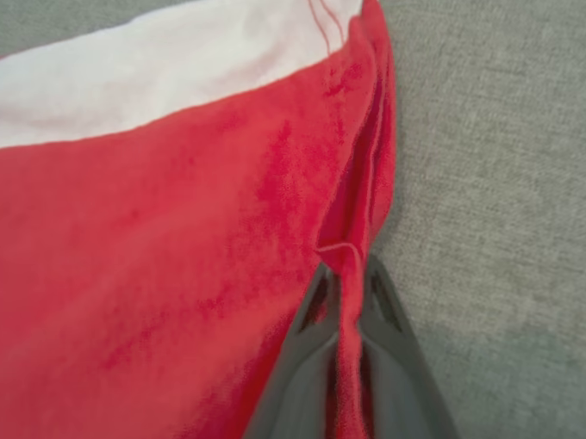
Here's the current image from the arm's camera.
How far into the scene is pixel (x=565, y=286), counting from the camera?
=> 86 mm
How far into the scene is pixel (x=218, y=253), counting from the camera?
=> 105 mm
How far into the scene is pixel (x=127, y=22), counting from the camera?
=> 148 mm
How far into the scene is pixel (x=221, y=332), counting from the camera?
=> 98 mm
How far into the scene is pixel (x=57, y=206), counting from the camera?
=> 124 mm
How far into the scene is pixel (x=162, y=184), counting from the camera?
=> 119 mm
